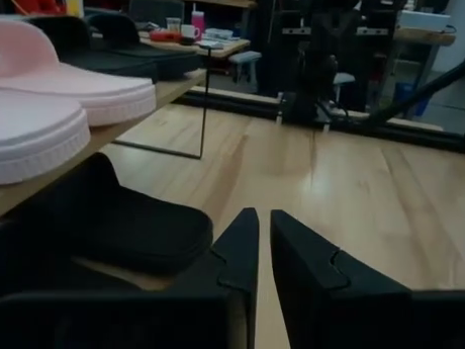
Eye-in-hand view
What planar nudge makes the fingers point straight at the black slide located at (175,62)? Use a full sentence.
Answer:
To aim the arm at the black slide located at (175,62), jog it 85 millimetres to the left and 42 millimetres up.
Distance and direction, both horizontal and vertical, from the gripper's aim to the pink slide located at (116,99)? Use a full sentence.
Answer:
In its own frame, the gripper should go toward the pink slide located at (116,99) by 97 millimetres to the left and 22 millimetres up.
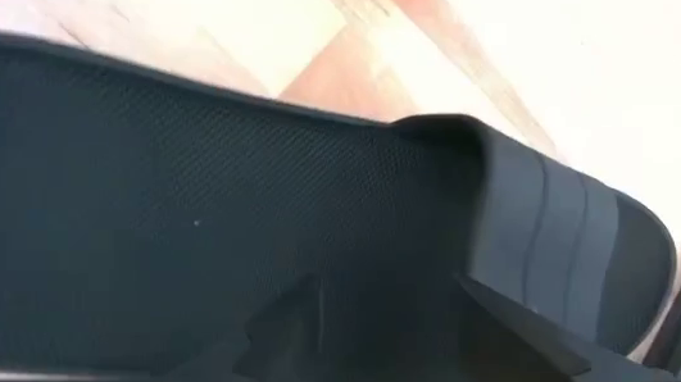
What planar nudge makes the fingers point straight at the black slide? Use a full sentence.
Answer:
To aim the arm at the black slide, jog it 74 millimetres to the left and 14 millimetres up.
